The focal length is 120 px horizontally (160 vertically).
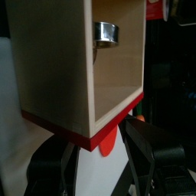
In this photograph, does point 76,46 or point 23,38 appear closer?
point 76,46

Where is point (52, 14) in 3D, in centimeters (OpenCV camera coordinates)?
(-2.7, -3.7, 6.9)

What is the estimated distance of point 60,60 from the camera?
7.1 cm

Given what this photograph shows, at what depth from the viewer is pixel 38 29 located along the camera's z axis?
0.079 m

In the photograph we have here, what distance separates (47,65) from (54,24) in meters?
0.020

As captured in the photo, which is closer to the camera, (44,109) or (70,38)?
(70,38)

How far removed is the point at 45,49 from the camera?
0.078 metres

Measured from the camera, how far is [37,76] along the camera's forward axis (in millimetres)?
88

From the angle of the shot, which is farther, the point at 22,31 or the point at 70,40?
the point at 22,31

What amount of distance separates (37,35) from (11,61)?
4.1cm

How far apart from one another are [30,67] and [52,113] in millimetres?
32

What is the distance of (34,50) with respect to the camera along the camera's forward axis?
8.5cm

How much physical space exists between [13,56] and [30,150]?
0.229 feet

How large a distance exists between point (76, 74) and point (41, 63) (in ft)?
0.112

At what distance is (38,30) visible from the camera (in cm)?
7.9

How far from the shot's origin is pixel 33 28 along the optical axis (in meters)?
0.082

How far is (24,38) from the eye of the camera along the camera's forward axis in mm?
89

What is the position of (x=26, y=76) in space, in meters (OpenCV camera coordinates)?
(-0.058, -0.013, 0.096)

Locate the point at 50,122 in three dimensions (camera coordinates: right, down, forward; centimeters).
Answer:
(-3.5, 1.3, 8.7)

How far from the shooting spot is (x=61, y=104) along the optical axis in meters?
0.077
